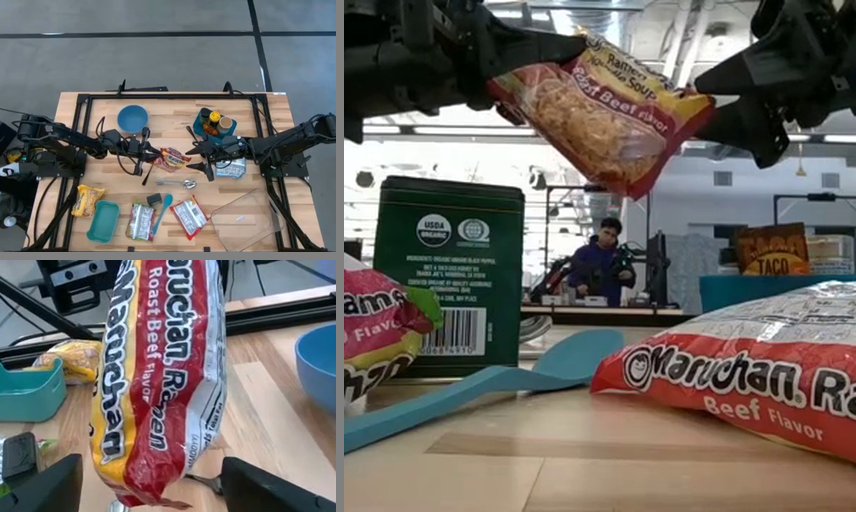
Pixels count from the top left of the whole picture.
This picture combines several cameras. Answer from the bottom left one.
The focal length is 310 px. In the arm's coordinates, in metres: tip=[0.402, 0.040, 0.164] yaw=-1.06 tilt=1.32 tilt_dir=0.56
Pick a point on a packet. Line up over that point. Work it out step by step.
Packet: pixel (161, 368)
Going straight down, the gripper lands at: (154, 469)
Offset right in the image ~ 0.008 m
Offset up in the image ~ 0.007 m
Image right, in the arm's axes = (cos(yaw), sin(yaw)) = (cos(-1.06), sin(-1.06)) = (0.489, -0.872)
Image up, in the arm's axes = (-sin(yaw), cos(yaw)) = (0.872, 0.489)
Move = offset right * image right + offset up * image up = 0.008 * (0.489, -0.872) + 0.007 * (0.872, 0.489) = (0.010, -0.004) m
Target = tip + move = (0.402, 0.040) + (0.010, -0.004) = (0.412, 0.036) m
Length of the move = sqrt(0.010**2 + (-0.004)**2) = 0.011 m
Lined up to begin with (within 0.02 m)? 0.011 < 0.02, so yes
